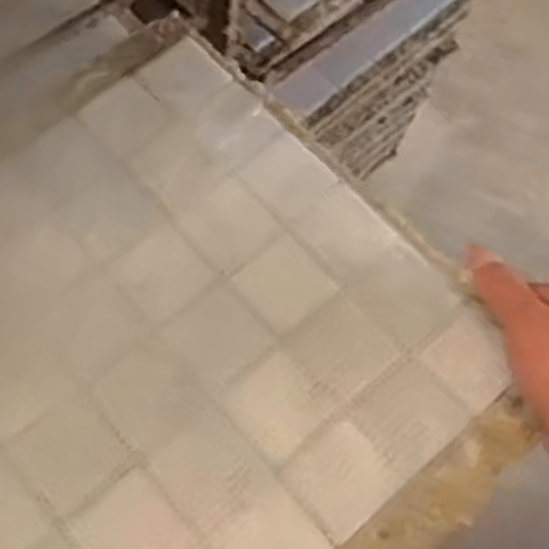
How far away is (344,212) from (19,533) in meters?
0.249

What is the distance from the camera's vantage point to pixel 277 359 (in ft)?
1.571

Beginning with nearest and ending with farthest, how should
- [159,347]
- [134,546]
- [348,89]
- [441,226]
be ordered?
[134,546]
[159,347]
[348,89]
[441,226]

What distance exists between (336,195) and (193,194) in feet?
0.281

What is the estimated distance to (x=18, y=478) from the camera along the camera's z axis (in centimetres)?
44.0

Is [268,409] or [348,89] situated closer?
[268,409]

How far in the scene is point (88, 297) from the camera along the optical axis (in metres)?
0.482

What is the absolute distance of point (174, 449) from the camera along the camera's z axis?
45.3 centimetres

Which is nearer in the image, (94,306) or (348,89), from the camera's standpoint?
(94,306)

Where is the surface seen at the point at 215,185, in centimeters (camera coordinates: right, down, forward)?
(-3.6, -5.4, 51.4)

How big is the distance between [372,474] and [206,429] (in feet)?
0.287

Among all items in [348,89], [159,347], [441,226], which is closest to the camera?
[159,347]

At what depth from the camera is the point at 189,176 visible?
0.514 m

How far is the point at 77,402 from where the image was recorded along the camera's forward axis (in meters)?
0.458

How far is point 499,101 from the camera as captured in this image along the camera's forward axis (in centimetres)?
144.0

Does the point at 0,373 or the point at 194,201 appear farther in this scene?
the point at 194,201

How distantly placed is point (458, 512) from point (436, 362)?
0.078 meters

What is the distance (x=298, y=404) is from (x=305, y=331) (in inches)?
1.64

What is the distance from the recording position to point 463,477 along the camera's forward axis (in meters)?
0.461

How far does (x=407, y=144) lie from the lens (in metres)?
1.406

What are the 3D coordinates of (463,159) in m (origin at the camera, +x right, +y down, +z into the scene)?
(0.302, -0.188, 1.403)

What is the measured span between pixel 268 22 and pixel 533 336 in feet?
1.093

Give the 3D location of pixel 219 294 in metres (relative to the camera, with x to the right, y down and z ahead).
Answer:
(-0.032, 0.011, 0.490)
